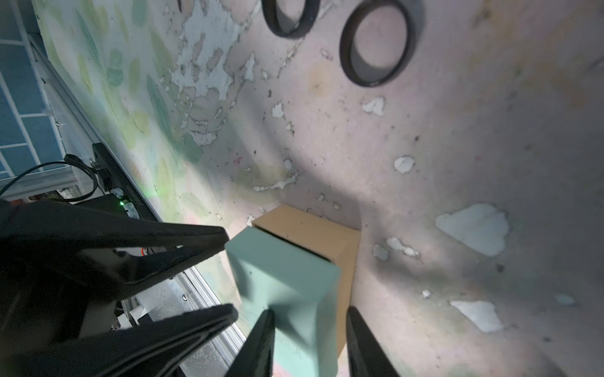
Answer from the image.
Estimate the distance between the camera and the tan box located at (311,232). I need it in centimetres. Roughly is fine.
About 10cm
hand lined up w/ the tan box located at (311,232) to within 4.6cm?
Yes
